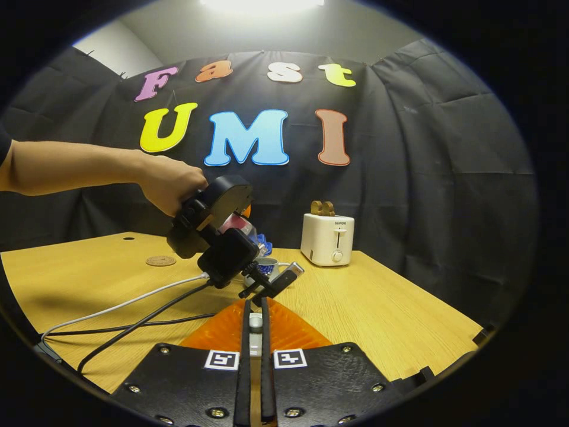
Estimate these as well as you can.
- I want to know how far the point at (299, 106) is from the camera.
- 76.2 cm
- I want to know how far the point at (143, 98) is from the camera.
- 67.3 cm
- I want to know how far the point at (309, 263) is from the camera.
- 59.3 cm
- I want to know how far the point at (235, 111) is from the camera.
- 73.6 cm
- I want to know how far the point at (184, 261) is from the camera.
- 48.4 cm
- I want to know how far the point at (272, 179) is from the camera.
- 75.6 cm
